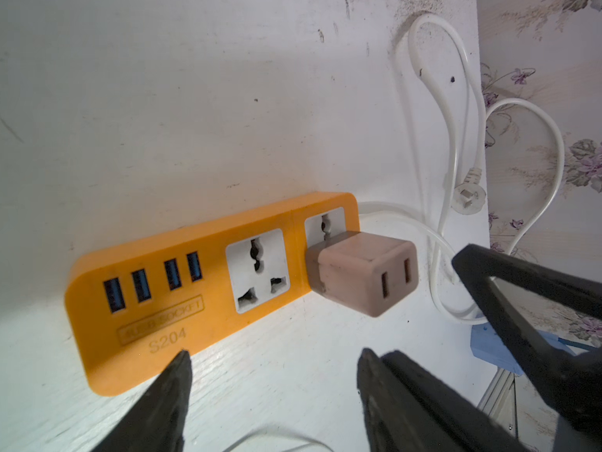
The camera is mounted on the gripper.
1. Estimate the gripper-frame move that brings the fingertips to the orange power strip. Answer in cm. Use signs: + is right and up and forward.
-5.0, +0.7, +1.8
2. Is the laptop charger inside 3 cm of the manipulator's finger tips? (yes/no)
No.
